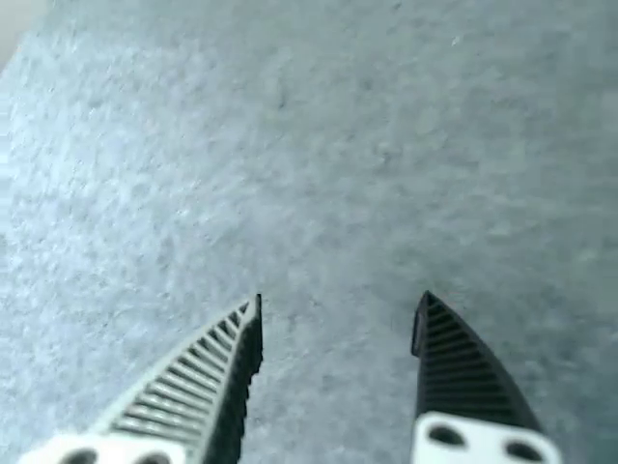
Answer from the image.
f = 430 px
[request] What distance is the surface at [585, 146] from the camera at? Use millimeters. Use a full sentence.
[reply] The depth of the surface at [585, 146] is 203 millimeters.
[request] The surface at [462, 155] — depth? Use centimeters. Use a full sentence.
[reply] The depth of the surface at [462, 155] is 21.7 centimeters.
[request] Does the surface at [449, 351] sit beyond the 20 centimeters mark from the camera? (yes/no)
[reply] no
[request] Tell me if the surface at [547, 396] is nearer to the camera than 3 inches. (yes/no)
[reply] no
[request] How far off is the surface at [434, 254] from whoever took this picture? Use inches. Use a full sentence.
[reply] Measured from the camera, the surface at [434, 254] is 8.2 inches away.
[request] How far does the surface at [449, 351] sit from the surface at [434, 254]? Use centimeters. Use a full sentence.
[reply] The surface at [434, 254] and the surface at [449, 351] are 11.2 centimeters apart.
